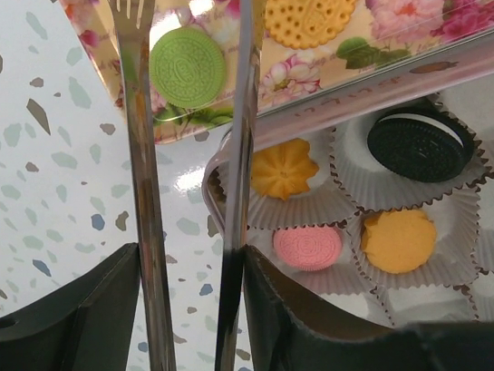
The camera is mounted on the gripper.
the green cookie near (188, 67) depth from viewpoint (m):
0.201
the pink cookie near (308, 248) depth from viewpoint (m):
0.235
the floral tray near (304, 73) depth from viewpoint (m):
0.194
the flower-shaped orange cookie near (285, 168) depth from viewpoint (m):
0.207
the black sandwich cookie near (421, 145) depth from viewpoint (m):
0.168
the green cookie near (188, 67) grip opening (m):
0.046
